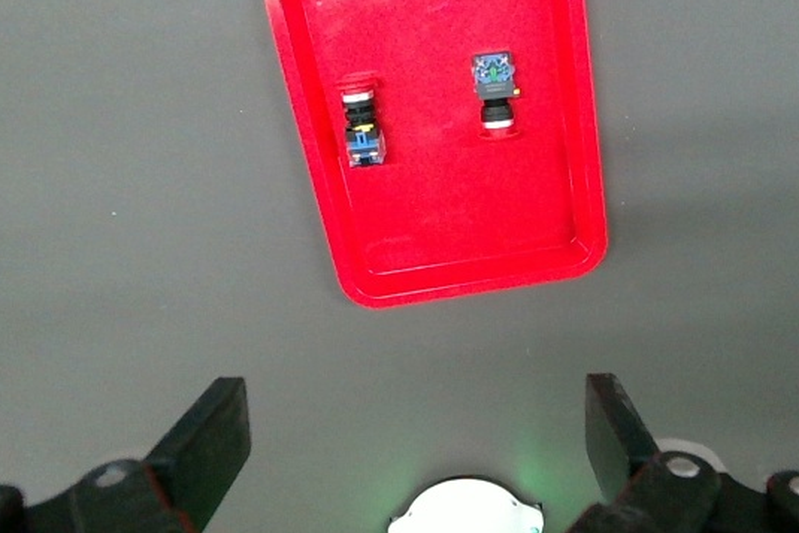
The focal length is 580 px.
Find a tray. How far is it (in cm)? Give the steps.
Location: (469, 209)
Edges: (302, 139), (591, 87)
Size in the image = sqrt((591 - 302)^2 + (139 - 87)^2) = 294 px
Physical size: about 26.5 cm
Depth = focal length * physical size / size in the image = 580 * 26.5 / 294 = 52.3 cm
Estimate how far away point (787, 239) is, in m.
0.59
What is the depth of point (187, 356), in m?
0.62
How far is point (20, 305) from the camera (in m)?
0.60
